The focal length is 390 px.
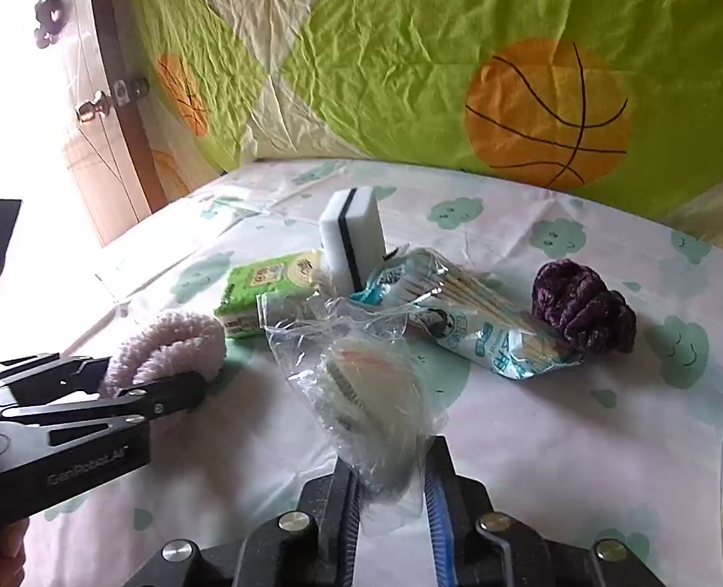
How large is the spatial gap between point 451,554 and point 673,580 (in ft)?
0.36

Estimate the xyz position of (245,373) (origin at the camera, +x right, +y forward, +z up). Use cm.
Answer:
(-6.4, 20.3, -4.3)

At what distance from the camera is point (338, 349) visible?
11.5cm

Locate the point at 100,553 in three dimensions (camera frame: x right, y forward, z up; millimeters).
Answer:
(-130, 121, -116)

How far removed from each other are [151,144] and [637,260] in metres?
0.87

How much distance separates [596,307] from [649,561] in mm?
116

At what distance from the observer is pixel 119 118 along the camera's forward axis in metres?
0.60

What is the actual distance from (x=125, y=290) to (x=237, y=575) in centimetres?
33.2

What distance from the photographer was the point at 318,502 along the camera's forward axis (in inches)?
3.33

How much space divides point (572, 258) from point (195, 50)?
57.4 centimetres

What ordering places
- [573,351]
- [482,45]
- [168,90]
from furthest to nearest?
[168,90] > [482,45] > [573,351]

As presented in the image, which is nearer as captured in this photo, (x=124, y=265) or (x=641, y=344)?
(x=641, y=344)

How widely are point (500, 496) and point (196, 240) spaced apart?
0.36 m

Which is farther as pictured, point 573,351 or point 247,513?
point 573,351

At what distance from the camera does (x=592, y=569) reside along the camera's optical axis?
2.02 inches

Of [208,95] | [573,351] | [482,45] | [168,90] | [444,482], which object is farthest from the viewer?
[168,90]

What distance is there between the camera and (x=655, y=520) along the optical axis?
0.10 meters

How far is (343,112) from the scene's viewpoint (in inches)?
15.75

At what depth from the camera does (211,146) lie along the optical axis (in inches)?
23.63

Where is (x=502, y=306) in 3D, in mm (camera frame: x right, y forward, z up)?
(69, 179, -5)

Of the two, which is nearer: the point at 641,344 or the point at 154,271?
the point at 641,344

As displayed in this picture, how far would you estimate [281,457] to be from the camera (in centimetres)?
15.7

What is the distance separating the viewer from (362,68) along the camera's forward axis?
0.35 meters
